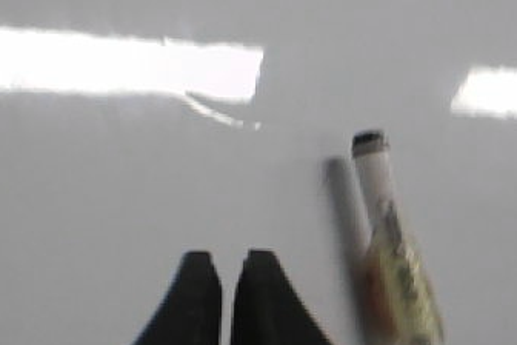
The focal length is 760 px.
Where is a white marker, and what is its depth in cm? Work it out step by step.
Position in the image: (403, 304)
Edge pixels: (375, 306), (431, 289)
Size in the image = √((431 − 375)² + (306 − 289)²) = 59 px
Physical size ≈ 2.4 cm
Depth = focal length × physical size / size in the image = 760 × 2.4 / 59 = 30.9 cm
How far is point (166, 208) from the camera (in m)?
0.275
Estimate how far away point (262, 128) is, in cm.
30.8
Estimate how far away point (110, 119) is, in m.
0.276
